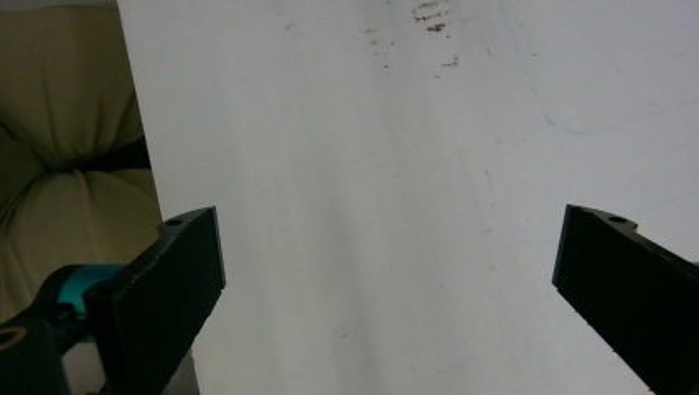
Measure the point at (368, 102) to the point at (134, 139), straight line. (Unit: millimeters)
Looks like 340mm.
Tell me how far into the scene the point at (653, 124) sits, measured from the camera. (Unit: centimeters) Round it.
Somewhere near 30cm.
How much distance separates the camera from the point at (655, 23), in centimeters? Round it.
That's 31cm.
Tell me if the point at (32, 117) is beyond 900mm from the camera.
no
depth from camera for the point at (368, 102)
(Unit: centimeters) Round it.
The point at (368, 102) sits about 28cm away.
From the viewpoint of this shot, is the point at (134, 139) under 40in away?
yes
